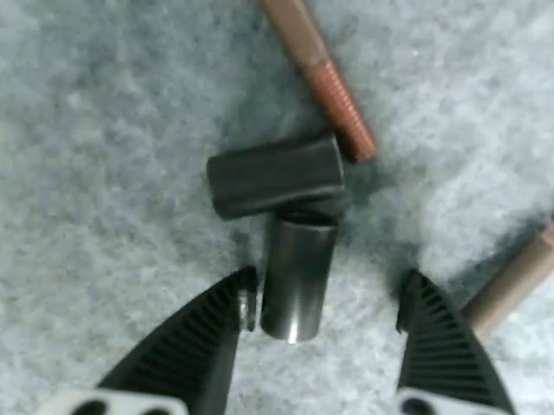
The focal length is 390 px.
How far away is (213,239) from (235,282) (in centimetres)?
1.6

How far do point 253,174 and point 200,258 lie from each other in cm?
3.5

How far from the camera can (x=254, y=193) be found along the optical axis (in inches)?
3.88

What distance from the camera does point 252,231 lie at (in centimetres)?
11.6

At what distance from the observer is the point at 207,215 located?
0.115 metres

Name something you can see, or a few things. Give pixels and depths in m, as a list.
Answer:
- copper bolt (320, 78): 0.099 m

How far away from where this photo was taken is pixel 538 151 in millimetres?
109

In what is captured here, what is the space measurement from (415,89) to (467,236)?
45mm

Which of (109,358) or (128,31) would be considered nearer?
(128,31)

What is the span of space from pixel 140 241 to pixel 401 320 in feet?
0.260

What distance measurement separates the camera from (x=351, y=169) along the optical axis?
0.365 feet

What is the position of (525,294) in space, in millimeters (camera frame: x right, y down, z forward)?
(69, 25, 113)

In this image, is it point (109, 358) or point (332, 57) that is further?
point (109, 358)

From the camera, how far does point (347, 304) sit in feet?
0.396

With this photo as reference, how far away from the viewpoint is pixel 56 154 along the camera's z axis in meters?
0.112

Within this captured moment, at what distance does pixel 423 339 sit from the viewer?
0.302 feet

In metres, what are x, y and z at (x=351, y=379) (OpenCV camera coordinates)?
(0.021, 0.056, 0.126)
